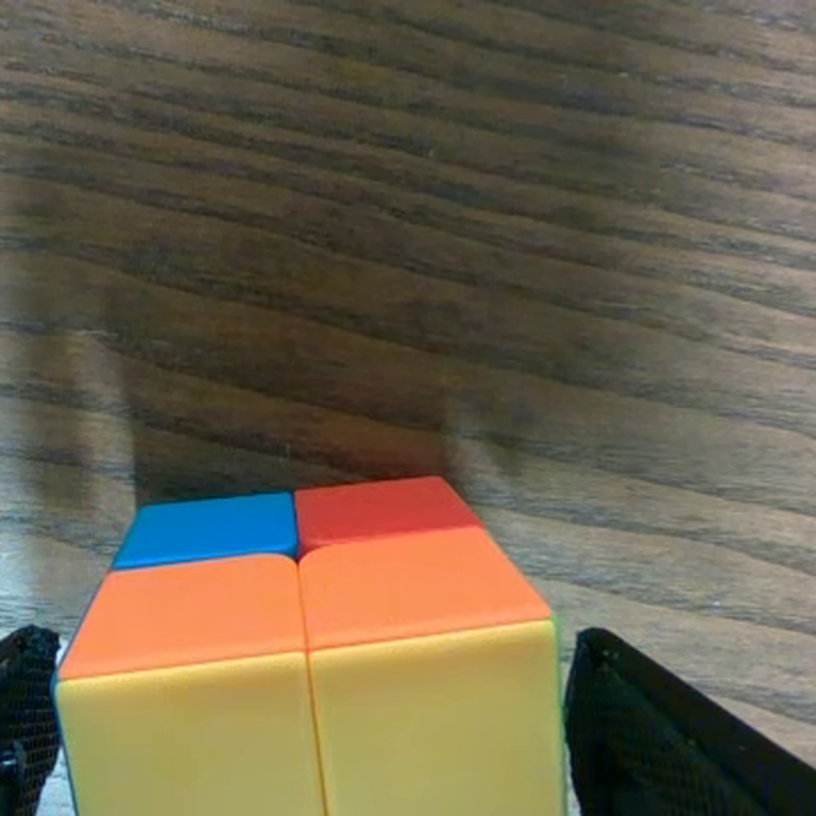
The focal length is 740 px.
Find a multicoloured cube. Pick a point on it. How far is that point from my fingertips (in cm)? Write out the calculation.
Where the fingertips would meet: pixel (295, 670), depth ≈ 9.5 cm
Multicoloured cube: pixel (309, 672), depth ≈ 7.4 cm
Forward = object depth - fingertip depth = 7.4 - 9.5 = -2.1 cm
Right of the fingertips ≈ 0.2 cm
Down from the fingertips ≈ -0.7 cm
Total distance = √(forward² + right² + down²) = √((-2.1)² + 0.2² + (-0.7)²) = 2.2 cm
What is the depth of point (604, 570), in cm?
12.4
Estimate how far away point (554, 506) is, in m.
0.12
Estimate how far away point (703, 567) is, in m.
0.12
